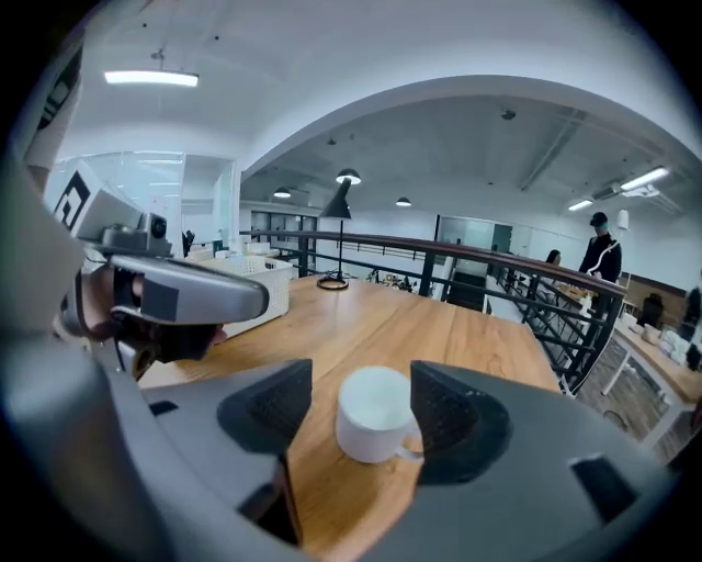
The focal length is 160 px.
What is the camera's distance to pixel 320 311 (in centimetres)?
49.2

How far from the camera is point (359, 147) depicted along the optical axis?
11.281 ft

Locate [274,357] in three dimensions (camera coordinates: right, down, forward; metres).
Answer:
(-0.166, 0.152, 0.286)

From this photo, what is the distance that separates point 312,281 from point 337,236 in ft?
2.369

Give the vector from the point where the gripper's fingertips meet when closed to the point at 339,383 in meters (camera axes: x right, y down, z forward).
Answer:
(-0.026, 0.120, 0.141)

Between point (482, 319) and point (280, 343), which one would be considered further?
point (482, 319)

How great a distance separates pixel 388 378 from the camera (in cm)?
16.3

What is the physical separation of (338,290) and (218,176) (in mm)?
4074

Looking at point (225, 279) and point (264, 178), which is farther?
point (264, 178)

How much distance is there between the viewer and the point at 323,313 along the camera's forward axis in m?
0.481

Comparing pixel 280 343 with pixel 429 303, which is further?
pixel 429 303

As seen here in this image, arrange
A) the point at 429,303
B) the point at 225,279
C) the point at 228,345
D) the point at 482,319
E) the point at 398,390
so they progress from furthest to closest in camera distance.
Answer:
1. the point at 429,303
2. the point at 482,319
3. the point at 228,345
4. the point at 398,390
5. the point at 225,279

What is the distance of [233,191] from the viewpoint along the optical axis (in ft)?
7.633

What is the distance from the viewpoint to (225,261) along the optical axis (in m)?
0.448

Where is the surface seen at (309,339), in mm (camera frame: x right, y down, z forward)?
(-112, 136, 353)

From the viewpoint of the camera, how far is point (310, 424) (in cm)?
17.4

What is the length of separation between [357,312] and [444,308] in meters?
0.333

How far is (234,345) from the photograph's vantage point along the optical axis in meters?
0.291

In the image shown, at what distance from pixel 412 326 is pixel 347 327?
0.607 feet

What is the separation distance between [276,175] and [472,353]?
258.97 inches

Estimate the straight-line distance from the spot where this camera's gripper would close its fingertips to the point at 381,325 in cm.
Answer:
34.9

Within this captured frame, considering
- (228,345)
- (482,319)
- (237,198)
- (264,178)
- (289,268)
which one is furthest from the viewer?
(264,178)

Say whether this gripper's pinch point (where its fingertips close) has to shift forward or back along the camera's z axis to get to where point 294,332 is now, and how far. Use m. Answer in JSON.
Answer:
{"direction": "forward", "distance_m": 0.267}

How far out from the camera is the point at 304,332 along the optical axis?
0.379 meters

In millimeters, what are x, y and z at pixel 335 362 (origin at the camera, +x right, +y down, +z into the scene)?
(-47, 159, 295)

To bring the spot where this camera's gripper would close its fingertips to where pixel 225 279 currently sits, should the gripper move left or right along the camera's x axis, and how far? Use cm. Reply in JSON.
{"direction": "left", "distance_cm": 7.2}

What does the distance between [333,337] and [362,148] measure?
4.602 metres
